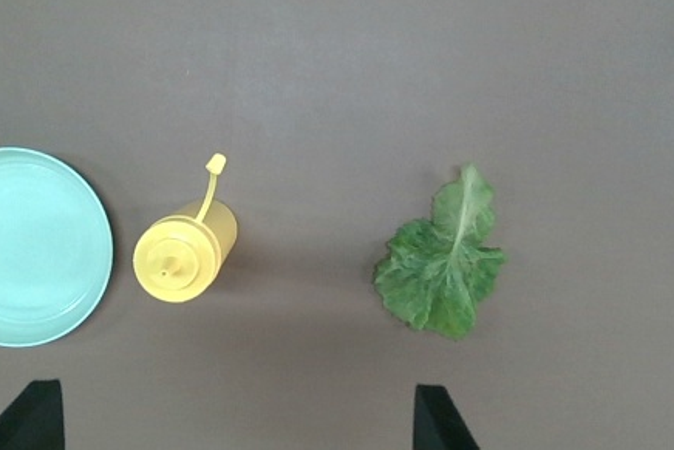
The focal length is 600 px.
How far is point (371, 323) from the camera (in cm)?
60.7
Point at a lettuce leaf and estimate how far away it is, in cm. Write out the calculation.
Position in the image: (436, 272)
Edge pixels: (410, 324), (485, 180)
Span in the image = sqrt((485 - 410)^2 + (324 - 180)^2) = 162 px
Real span: about 16.2 cm
Distance = focal length * real span / span in the image = 600 * 16.2 / 162 = 60.0 cm
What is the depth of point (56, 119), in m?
0.600
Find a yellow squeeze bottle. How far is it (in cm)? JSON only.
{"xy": [181, 249], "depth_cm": 43.5}
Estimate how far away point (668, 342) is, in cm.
60.1
